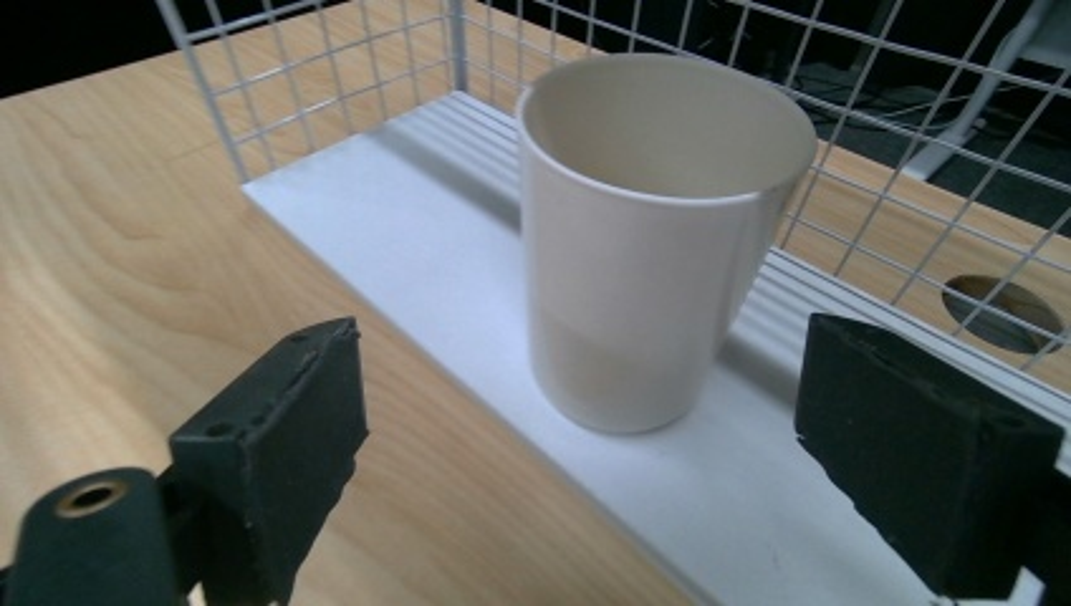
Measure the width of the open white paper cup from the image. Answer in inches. roughly 2.6 inches
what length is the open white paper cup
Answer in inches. roughly 4.5 inches
